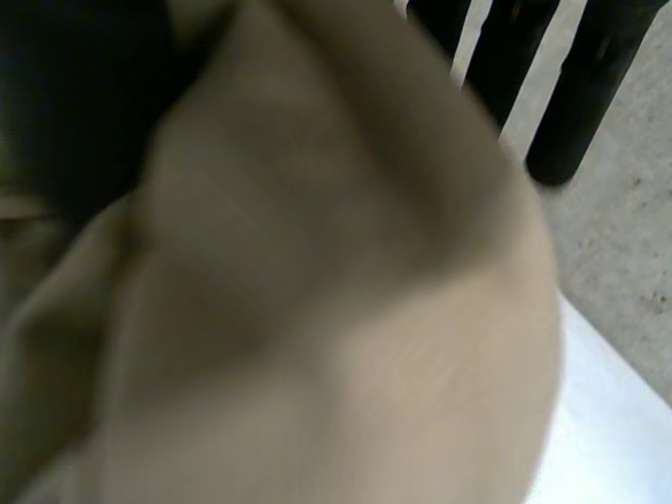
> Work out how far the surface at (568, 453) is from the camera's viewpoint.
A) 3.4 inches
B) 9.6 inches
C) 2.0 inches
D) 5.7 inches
B)
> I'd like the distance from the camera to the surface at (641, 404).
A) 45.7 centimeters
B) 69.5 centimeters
A)
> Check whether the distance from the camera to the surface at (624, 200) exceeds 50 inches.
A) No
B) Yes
A)
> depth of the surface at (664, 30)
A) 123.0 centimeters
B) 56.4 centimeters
B)
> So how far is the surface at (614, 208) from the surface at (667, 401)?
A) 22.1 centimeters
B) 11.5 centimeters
A)
